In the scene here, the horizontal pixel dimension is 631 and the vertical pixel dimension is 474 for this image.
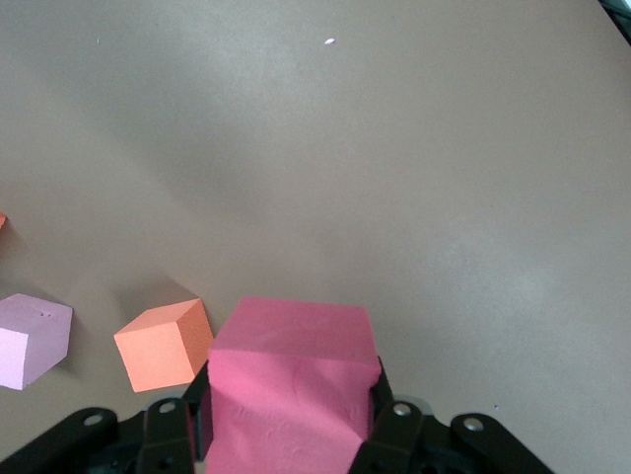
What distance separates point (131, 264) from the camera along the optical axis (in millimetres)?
389

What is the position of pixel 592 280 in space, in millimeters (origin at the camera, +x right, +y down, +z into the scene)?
(270, 39, 373)

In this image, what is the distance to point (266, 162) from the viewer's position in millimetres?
360

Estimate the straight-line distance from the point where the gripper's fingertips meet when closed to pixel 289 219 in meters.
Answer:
0.224

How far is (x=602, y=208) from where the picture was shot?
357 mm

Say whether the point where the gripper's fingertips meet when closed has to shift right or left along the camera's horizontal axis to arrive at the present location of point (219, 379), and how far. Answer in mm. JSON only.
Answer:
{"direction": "left", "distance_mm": 23}

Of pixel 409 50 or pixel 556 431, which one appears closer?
pixel 409 50

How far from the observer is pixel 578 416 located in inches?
16.02

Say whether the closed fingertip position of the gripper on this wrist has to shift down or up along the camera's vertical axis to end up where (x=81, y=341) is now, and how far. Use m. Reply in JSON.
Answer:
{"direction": "down", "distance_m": 0.046}

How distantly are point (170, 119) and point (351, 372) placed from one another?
315 mm

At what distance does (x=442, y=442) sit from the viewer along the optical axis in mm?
106

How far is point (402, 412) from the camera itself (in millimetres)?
113

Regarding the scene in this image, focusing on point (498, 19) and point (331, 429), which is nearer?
point (331, 429)

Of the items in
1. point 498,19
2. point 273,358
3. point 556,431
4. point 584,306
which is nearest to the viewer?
point 273,358

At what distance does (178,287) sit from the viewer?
1.287ft

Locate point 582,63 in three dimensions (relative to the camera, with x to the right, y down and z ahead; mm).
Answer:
(230, -154, 330)

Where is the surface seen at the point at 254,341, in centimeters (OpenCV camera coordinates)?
(-2.2, 3.5, 13.5)

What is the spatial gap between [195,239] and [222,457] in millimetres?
275

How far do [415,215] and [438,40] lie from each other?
154mm

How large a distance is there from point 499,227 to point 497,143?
7.9cm

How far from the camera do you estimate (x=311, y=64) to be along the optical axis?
33.9cm

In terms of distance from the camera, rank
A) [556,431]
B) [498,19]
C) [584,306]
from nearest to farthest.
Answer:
[498,19]
[584,306]
[556,431]

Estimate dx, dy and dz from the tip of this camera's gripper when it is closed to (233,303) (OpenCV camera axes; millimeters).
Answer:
(-78, 2, 230)

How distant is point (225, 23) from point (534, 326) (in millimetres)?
414

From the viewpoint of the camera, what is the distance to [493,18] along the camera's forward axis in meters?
0.325

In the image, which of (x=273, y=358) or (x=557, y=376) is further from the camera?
(x=557, y=376)

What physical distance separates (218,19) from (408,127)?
194mm
